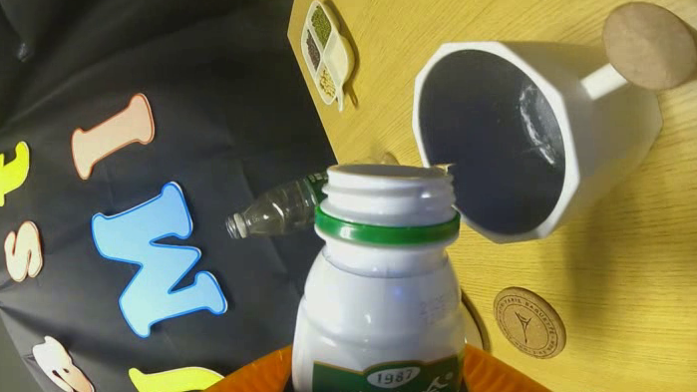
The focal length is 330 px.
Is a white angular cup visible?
yes
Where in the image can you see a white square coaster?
This image doesn't seem to have a white square coaster in it.
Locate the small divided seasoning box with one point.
<327, 52>
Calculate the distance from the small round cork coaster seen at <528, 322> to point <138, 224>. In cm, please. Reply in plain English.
That's roughly 74.2 cm.
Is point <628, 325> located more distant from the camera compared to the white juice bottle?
yes
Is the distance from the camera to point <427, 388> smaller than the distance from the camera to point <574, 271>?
yes
